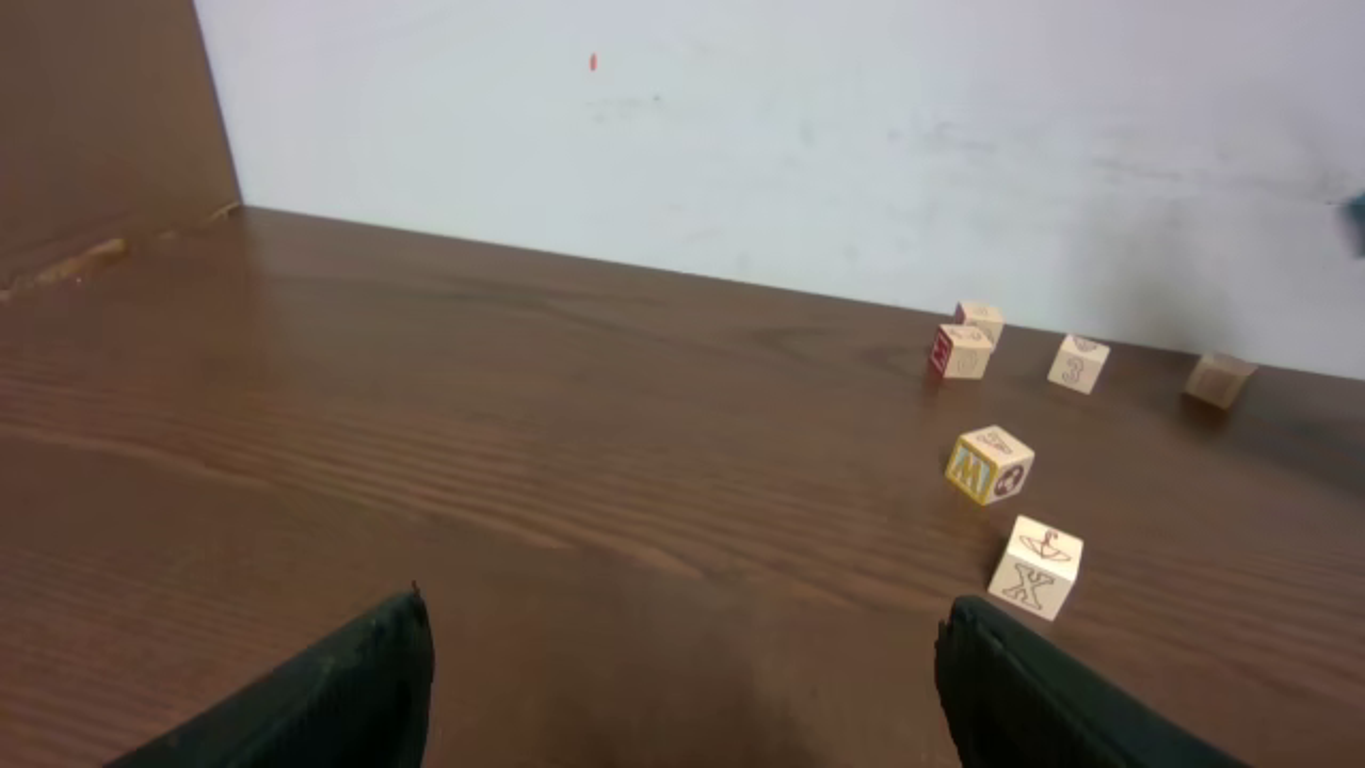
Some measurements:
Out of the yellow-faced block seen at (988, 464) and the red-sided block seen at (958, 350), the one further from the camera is the red-sided block.
